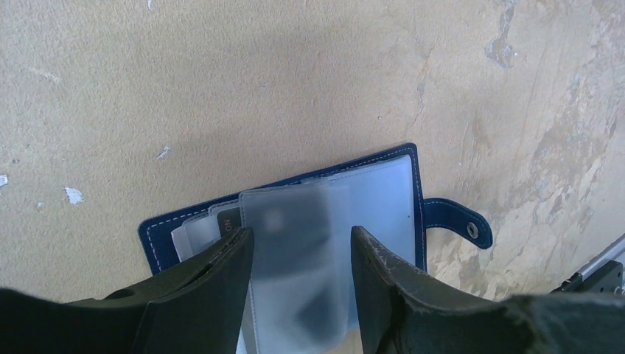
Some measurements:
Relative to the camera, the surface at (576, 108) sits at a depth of 29 centimeters.
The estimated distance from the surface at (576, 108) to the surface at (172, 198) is 35 centimeters.
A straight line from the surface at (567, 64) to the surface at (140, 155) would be 33 centimeters long.
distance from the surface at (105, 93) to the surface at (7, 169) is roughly 4 centimeters
